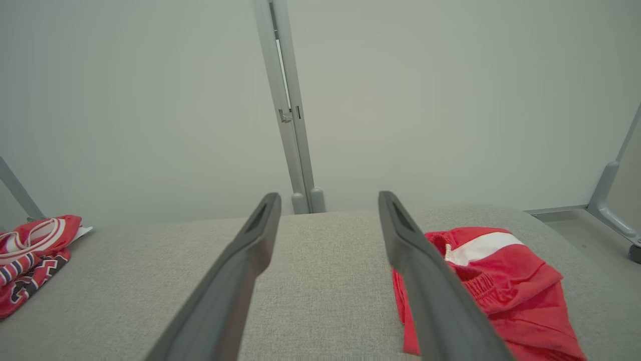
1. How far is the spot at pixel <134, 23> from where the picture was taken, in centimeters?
Approximately 55 cm
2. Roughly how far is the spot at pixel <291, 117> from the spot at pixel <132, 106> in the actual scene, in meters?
Approximately 0.42 m
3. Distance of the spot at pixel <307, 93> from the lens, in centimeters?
Approximately 62 cm
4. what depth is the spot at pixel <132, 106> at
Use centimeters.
Approximately 64 cm
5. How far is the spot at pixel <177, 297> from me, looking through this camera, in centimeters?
Approximately 30 cm
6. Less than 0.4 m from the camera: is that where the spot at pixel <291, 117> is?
No
